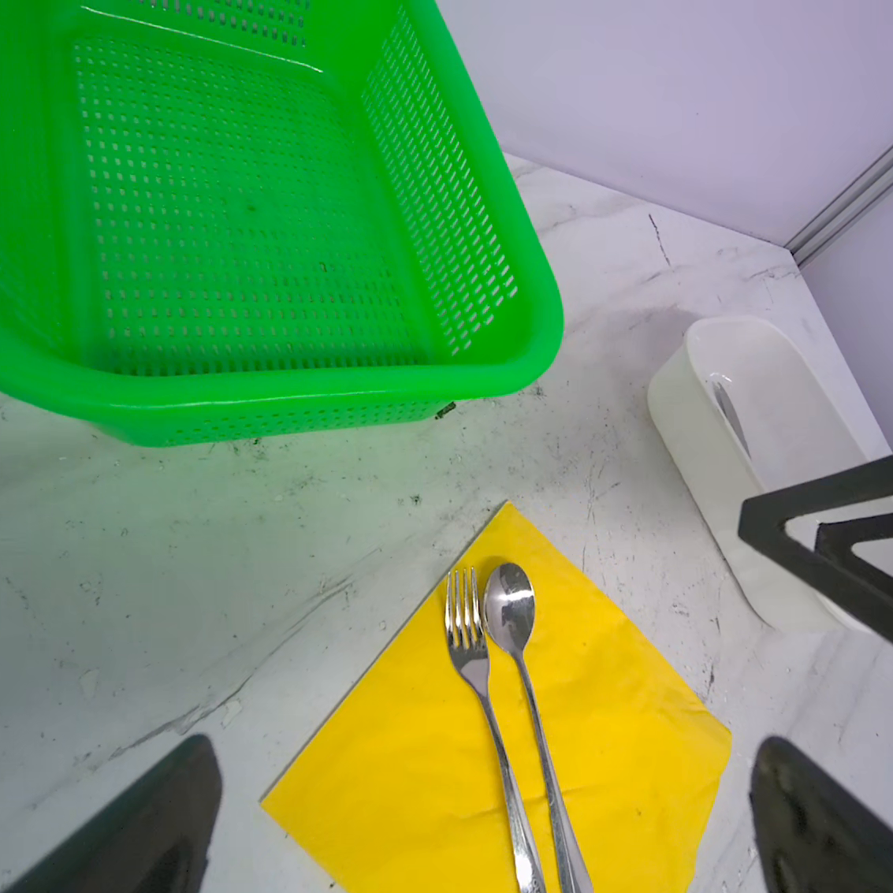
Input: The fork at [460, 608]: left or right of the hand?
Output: left
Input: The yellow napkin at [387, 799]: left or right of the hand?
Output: left
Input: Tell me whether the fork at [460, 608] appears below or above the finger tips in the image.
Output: above
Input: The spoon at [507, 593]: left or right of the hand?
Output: right
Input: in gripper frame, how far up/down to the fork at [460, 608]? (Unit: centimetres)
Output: down by 11.3
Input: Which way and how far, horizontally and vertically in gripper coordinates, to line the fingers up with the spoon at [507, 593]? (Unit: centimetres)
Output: right by 1.2, then down by 10.7
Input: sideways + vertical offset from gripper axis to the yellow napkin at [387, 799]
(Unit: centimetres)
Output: left by 4.6, then down by 15.0
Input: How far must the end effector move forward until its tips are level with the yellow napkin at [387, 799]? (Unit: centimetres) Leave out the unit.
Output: 9.4
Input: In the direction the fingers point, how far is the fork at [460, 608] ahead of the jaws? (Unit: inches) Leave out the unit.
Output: 6.8
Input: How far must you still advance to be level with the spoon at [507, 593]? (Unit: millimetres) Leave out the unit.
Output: 177
